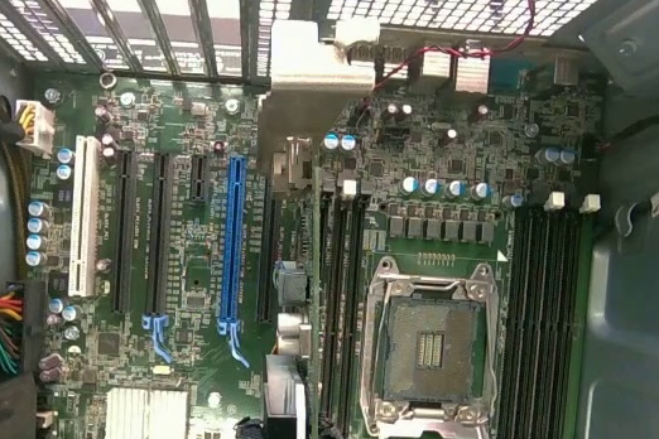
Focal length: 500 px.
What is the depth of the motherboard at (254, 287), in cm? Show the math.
True size: about 30.7 cm
Endpoints: (47, 281), (585, 299)
Apparent size = sqrt((585 - 47)^2 + (299 - 281)^2) = 538 px
Depth = focal length * true size / apparent size = 500 * 30.7 / 538 = 28.5 cm
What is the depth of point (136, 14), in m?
0.21
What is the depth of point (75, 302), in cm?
27.8
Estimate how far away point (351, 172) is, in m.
0.28
